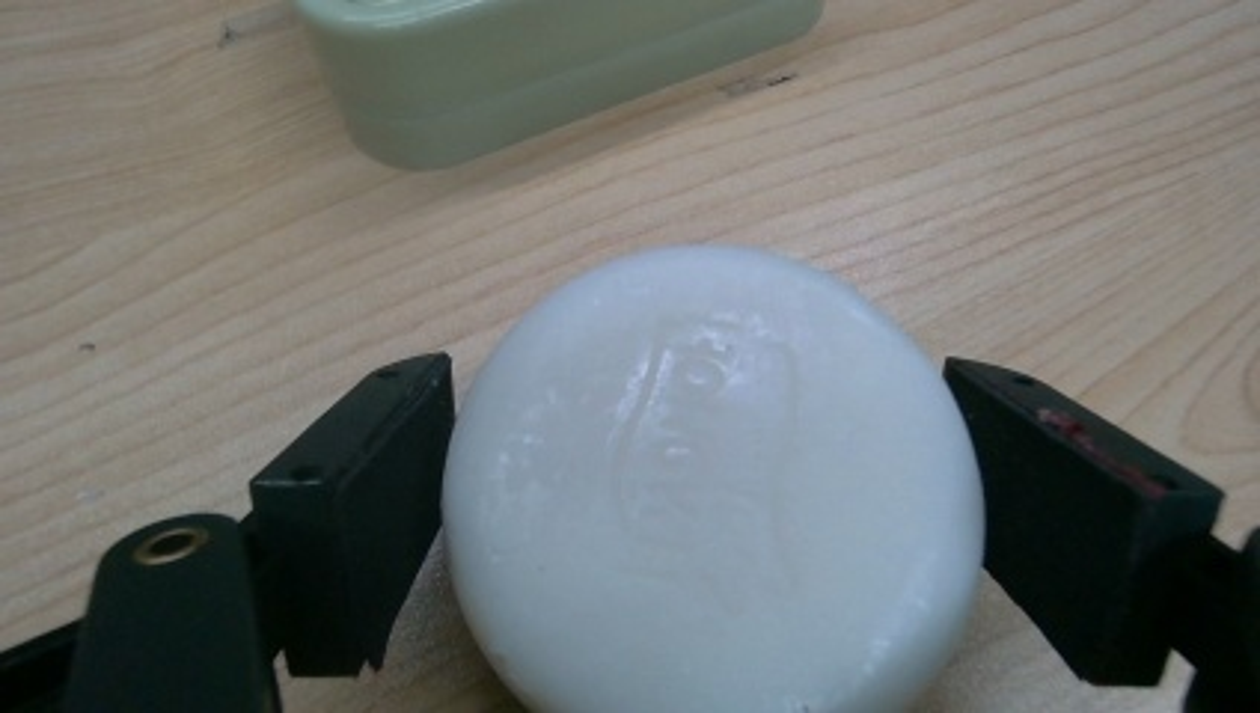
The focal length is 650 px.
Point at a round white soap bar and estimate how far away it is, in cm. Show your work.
Location: (714, 509)
Opposite edges: (447, 479), (976, 479)
Apparent span = 976 - 447 = 529 px
Real span ≈ 5.7 cm
Distance from the camera = focal length × real span / apparent span = 650 × 5.7 / 529 = 7.0 cm
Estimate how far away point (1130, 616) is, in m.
0.063
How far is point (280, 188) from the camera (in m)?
0.138
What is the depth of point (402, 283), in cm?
12.7
